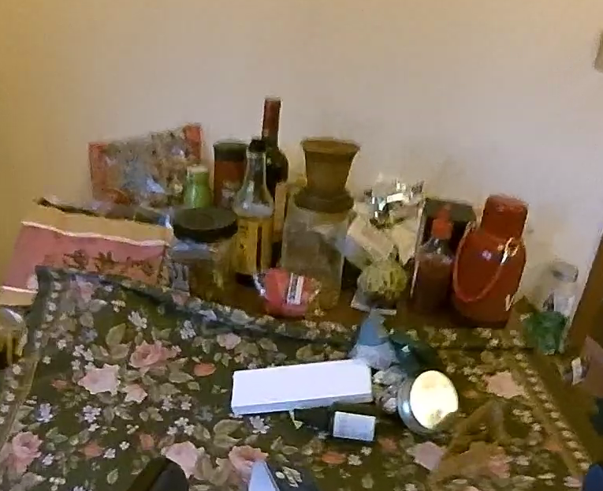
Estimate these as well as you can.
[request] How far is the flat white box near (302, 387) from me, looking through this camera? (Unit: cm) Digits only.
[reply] 50.1
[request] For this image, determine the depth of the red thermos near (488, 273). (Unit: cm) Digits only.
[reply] 64.5
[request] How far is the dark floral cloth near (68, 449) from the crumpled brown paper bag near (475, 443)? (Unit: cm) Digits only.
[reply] 44.3
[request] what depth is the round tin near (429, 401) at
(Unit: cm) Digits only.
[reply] 47.7
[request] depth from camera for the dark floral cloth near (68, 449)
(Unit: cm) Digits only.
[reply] 43.7
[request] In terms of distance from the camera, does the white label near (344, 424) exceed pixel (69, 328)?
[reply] No
